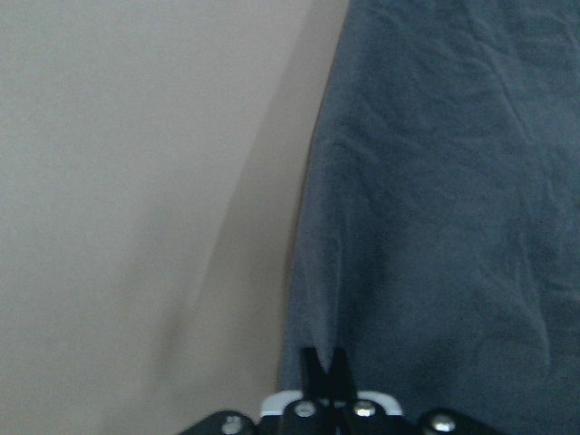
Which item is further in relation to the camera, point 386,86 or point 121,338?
point 386,86

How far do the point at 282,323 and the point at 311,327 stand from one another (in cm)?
1.8

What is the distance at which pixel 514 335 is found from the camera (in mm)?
195

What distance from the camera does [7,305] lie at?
130 millimetres

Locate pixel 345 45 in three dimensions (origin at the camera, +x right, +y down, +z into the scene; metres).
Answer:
(0.025, -0.078, 0.190)

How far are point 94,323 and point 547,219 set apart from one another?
0.210 metres

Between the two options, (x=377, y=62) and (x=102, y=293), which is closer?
(x=102, y=293)

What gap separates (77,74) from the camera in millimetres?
145

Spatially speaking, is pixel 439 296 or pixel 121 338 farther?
pixel 439 296

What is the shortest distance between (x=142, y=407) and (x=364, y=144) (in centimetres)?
13.4

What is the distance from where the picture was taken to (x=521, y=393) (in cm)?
19.5

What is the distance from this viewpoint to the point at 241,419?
4.06 inches

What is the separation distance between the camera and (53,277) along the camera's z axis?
0.136 m

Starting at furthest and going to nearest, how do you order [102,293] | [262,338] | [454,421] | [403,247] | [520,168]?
[520,168] → [403,247] → [262,338] → [102,293] → [454,421]

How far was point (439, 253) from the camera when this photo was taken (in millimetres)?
188

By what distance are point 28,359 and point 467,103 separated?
0.693 ft

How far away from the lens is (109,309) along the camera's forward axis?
0.468 feet

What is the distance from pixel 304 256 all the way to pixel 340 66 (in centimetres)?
8.6

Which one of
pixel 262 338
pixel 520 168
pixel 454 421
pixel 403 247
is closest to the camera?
pixel 454 421

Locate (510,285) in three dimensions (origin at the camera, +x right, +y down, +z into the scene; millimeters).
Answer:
(104, 31, 199)

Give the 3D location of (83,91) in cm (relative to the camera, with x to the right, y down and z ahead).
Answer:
(-7.1, -4.4, 14.5)

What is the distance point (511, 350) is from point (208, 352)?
139 millimetres

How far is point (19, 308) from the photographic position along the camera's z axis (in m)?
0.131
